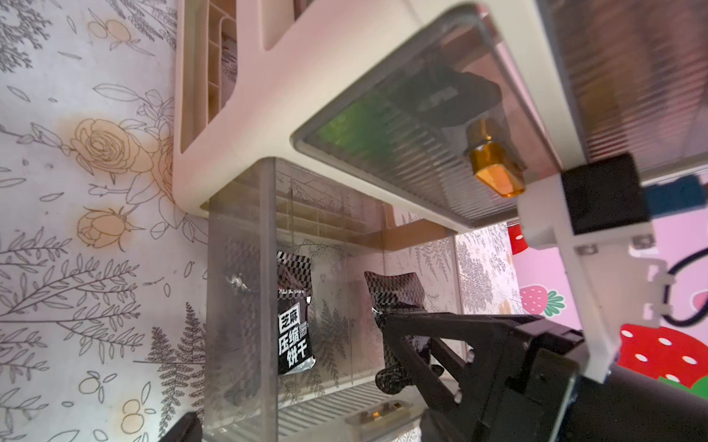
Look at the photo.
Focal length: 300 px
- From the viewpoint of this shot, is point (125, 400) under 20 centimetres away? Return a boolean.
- True
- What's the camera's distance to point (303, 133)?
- 10.9 centimetres.
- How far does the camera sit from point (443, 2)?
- 7.6 centimetres.
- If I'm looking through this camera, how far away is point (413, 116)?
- 11.0 centimetres.
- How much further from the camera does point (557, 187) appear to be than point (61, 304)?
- 4.6 centimetres.
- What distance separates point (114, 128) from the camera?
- 14.4 centimetres.
